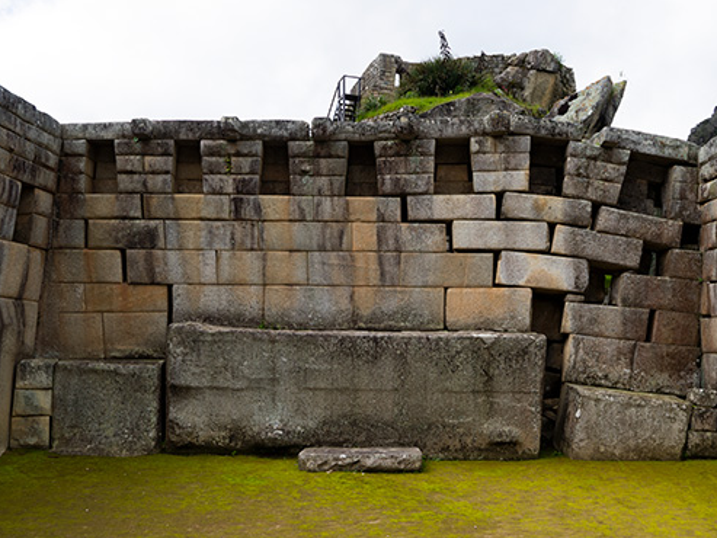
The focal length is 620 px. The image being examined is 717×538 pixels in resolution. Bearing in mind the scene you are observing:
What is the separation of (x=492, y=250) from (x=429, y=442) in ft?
8.07

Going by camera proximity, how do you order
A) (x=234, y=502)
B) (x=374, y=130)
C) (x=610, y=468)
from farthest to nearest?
(x=374, y=130) > (x=610, y=468) > (x=234, y=502)

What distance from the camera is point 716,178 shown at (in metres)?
7.66

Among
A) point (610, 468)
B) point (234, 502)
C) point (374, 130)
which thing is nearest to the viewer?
point (234, 502)

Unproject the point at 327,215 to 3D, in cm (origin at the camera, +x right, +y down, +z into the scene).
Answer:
(-38, -67, 797)

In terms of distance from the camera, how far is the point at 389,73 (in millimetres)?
23352

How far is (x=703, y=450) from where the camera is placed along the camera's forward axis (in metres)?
7.16

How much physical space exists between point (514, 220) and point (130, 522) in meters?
5.35

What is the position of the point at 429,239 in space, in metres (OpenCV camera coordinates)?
(0.90, -0.37, 7.83)

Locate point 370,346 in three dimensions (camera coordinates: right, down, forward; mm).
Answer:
(141, 914, 7279)

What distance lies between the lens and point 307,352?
24.0 ft

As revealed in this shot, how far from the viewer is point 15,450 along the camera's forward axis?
736 cm

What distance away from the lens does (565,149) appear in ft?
26.2

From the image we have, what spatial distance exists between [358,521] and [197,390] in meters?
2.91

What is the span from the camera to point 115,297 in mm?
8006

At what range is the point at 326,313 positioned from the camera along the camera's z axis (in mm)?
7829

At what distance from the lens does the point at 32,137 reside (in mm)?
7639

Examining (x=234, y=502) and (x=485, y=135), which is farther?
(x=485, y=135)

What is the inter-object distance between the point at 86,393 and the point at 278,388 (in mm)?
2281

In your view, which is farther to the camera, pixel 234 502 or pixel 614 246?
pixel 614 246

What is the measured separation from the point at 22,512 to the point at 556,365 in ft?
19.7

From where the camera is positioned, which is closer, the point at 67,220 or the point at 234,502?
the point at 234,502

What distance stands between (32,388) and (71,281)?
4.63 ft
